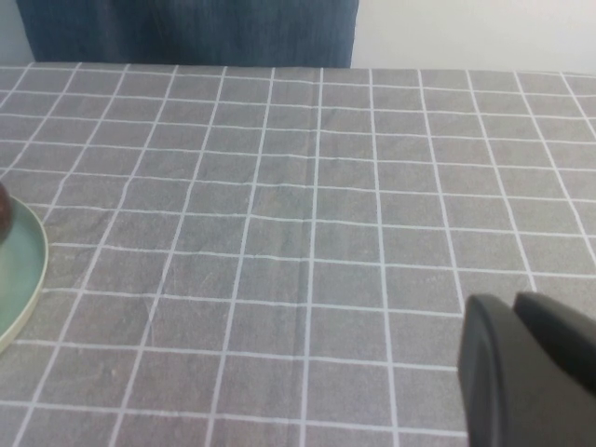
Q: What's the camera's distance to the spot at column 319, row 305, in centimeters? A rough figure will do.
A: 41
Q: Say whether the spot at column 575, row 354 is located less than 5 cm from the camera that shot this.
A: no
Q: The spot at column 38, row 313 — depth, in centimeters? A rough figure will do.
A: 40
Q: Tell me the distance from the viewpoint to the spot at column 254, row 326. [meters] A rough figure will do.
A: 0.40
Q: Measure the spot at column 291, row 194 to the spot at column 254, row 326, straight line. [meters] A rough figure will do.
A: 0.15
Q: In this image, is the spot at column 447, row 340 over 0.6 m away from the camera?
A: no
